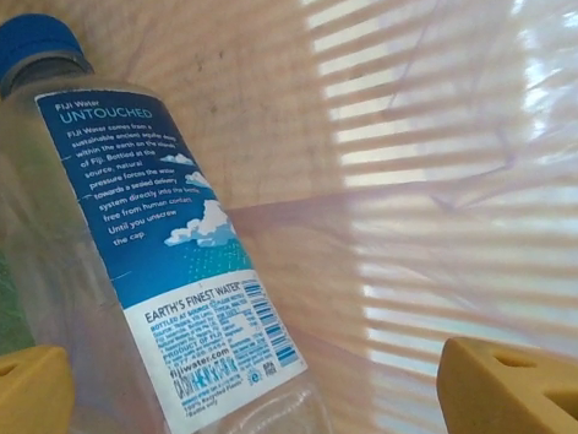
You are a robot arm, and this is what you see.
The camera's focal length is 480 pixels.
Relative to the blue cap near (x=26, y=36), is the camera's pointing error a leftward one?
no
To get the blue-capped bottle near (x=135, y=276) sharp after focusing on the blue cap near (x=26, y=36), would the focus have to move closer in?
yes
Which way would you flick the blue-capped bottle near (x=135, y=276), right or left from the camera's view, to widen its gap to the blue cap near (x=26, y=36)?
right
If you index the photo as a matrix with rows counted from the top, does the blue cap near (x=26, y=36) sit in an earlier row than the blue-capped bottle near (x=135, y=276)?
yes
